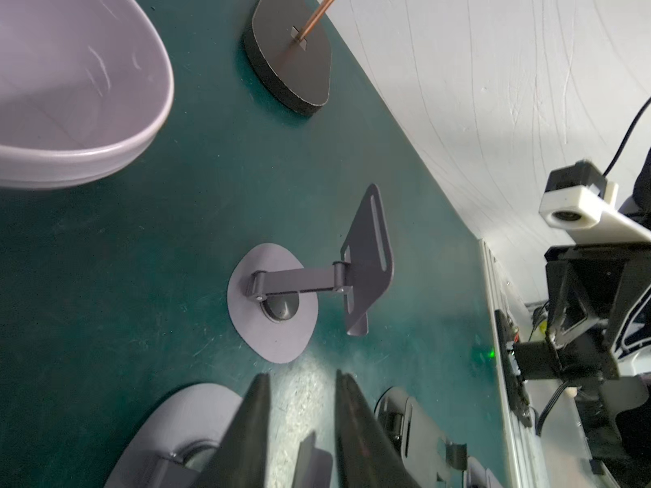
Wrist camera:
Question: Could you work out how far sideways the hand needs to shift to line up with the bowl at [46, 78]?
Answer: That's 0.142 meters left.

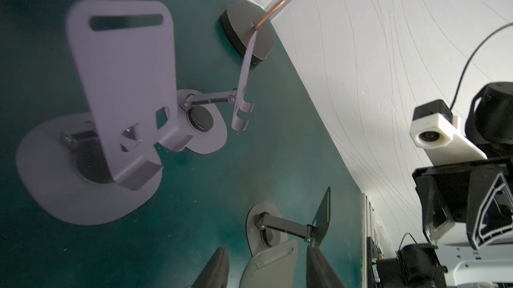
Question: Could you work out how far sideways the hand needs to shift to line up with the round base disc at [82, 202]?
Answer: That's 0.130 meters left.

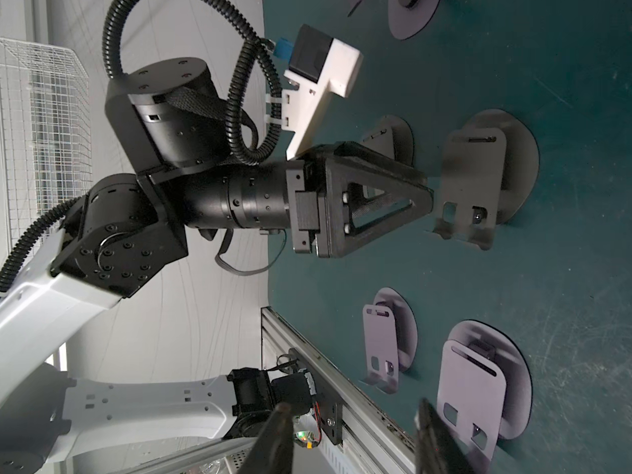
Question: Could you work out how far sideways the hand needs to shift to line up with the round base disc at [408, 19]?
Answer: That's 0.055 meters right.

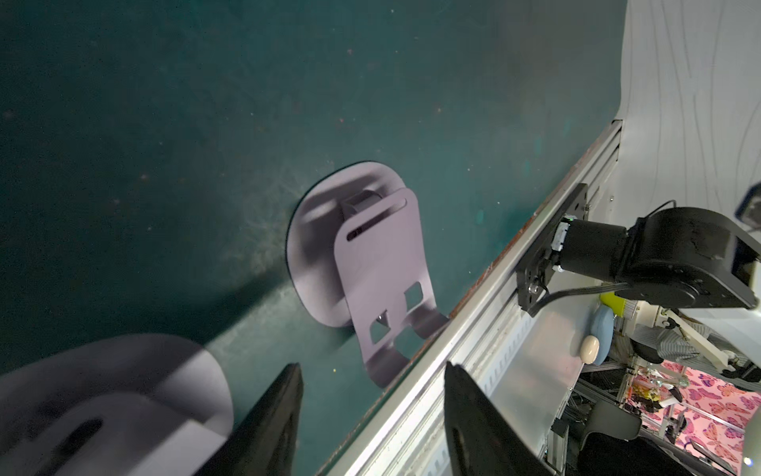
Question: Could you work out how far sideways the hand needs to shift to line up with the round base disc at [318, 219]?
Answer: That's 0.028 meters left.

